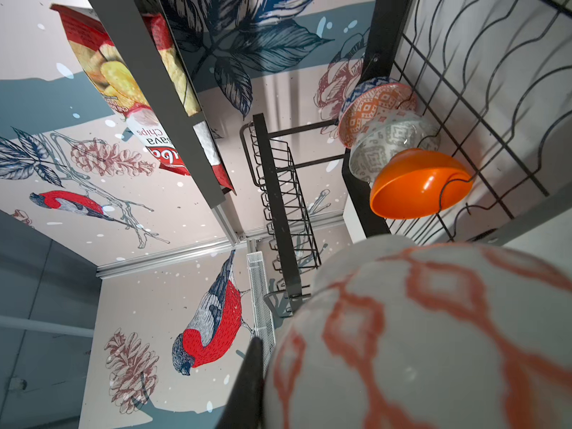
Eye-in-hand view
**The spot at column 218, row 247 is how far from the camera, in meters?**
I'd estimate 0.908 m.

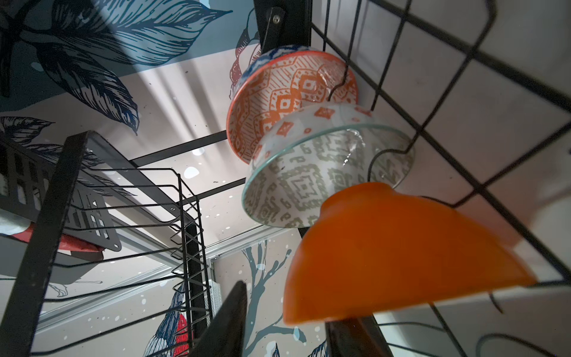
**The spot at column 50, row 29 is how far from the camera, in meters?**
I'd estimate 0.211 m.

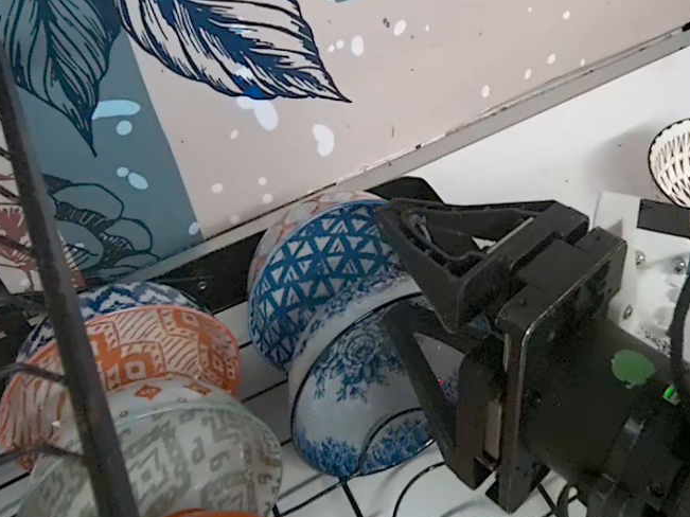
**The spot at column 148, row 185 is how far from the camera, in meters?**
I'd estimate 0.541 m.

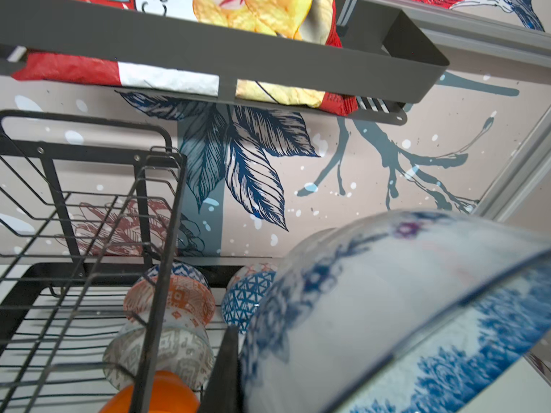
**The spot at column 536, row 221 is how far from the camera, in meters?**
I'd estimate 0.533 m.

